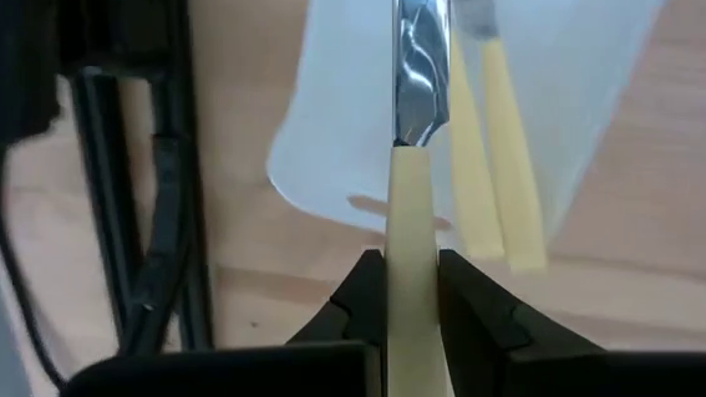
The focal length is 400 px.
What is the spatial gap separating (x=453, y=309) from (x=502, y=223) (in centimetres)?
12.1

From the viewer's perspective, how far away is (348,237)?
300mm

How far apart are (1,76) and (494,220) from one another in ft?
0.638

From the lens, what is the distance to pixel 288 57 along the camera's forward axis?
10.05 inches

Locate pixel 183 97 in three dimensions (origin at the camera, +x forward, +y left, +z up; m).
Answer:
(0.259, 0.107, 0.064)

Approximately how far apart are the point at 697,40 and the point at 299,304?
12.51 inches

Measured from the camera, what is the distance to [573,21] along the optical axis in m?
0.219

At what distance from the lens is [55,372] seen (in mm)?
405

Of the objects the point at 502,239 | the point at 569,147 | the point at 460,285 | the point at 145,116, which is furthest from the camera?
the point at 145,116

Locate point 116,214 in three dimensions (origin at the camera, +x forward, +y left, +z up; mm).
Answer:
(295, 168, -12)

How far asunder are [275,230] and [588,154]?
22.3 cm

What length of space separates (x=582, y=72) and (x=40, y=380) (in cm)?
54.6

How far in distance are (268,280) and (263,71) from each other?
0.534ft

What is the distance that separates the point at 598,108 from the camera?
9.26 inches

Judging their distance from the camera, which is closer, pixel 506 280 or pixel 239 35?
pixel 239 35

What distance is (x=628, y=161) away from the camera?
9.61 inches

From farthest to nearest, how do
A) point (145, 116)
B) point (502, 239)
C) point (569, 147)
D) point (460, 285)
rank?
point (145, 116)
point (569, 147)
point (502, 239)
point (460, 285)

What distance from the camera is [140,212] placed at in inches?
12.04

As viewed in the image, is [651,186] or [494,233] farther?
[651,186]

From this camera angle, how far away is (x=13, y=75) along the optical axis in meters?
0.130

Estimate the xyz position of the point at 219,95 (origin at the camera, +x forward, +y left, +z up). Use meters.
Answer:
(0.272, 0.088, 0.069)

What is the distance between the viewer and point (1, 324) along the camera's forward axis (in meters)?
0.389

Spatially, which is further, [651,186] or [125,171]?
[125,171]
